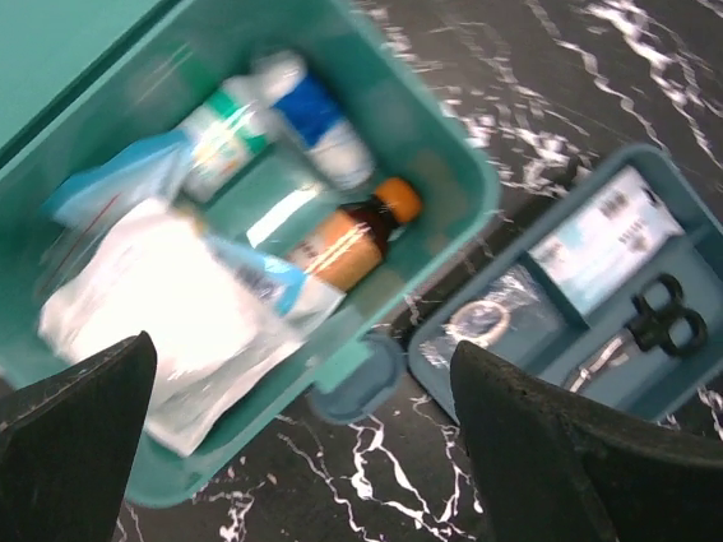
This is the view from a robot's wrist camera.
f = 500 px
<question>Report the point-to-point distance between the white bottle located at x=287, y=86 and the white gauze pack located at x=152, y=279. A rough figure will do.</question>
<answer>125 mm</answer>
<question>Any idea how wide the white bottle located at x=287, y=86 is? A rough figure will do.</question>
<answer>29 mm</answer>
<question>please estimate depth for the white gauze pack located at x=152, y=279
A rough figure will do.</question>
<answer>239 mm</answer>
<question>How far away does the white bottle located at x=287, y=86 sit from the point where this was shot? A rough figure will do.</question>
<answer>267 mm</answer>
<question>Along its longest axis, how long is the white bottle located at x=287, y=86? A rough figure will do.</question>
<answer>91 mm</answer>
